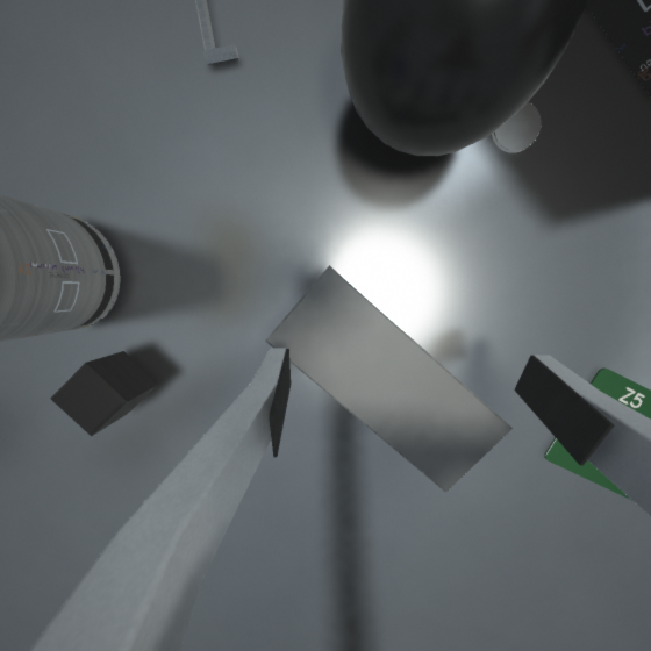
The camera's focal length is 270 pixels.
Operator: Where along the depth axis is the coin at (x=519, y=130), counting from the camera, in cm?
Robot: 11.5
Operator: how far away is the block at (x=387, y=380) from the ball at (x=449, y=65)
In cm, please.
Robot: 9.7
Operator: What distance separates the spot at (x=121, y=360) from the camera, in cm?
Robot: 12.5
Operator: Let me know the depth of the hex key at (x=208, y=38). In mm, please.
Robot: 110
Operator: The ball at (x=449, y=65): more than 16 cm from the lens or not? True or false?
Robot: false
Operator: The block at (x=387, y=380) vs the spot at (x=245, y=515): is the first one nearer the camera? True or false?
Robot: true
